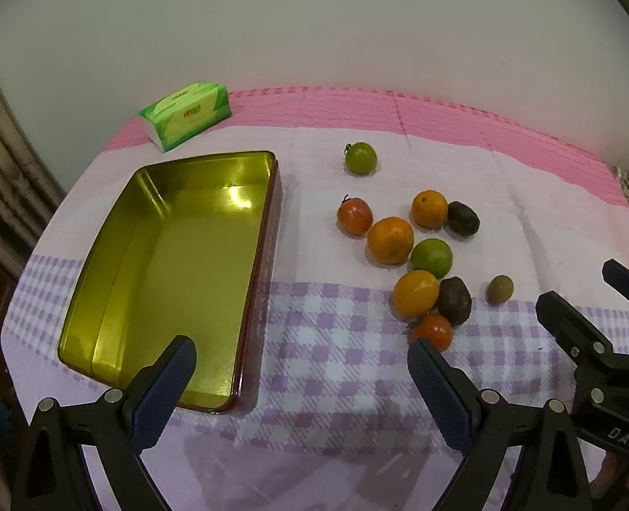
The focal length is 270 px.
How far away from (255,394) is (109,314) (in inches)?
6.70

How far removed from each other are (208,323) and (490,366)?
23.5 cm

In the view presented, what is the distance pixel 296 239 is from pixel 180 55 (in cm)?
46.9

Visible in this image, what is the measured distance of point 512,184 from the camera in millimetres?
289

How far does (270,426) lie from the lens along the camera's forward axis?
161 millimetres

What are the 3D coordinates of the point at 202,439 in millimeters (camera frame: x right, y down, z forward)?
(-80, 136, 154)

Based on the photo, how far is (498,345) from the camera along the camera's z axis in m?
0.183

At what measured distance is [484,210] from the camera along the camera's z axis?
0.873 ft

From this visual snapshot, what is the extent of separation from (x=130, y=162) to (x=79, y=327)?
298 mm

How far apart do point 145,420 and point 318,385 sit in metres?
0.136

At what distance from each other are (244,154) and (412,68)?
357mm

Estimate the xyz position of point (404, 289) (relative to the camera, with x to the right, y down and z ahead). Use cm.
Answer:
(6.6, 2.4, 18.8)

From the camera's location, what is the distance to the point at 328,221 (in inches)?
10.27

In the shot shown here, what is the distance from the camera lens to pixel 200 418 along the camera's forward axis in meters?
0.163

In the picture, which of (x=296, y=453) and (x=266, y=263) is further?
(x=266, y=263)

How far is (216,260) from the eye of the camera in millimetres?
239

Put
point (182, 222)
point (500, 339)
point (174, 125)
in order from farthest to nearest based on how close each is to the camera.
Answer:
1. point (174, 125)
2. point (182, 222)
3. point (500, 339)

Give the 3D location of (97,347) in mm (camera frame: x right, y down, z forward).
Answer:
(-208, 89, 188)

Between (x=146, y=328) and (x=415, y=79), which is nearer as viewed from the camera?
(x=146, y=328)

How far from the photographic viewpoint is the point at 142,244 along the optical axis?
252 mm

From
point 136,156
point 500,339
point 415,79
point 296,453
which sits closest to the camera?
point 296,453

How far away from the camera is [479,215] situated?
26.2 cm
